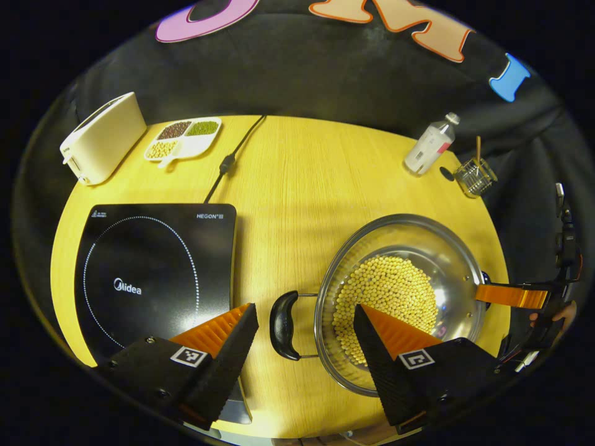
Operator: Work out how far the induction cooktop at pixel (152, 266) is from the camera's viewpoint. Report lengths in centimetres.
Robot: 17.4 cm or so.
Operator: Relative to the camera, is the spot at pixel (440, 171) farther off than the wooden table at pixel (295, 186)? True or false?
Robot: True.
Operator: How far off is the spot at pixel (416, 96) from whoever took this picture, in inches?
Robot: Somewhere near 12.2 in.
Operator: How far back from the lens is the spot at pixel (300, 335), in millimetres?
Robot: About 200 mm from the camera.
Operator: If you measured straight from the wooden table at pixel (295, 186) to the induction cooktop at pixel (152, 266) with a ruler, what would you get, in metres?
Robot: I get 0.241 m.
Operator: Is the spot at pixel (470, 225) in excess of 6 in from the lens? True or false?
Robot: True.
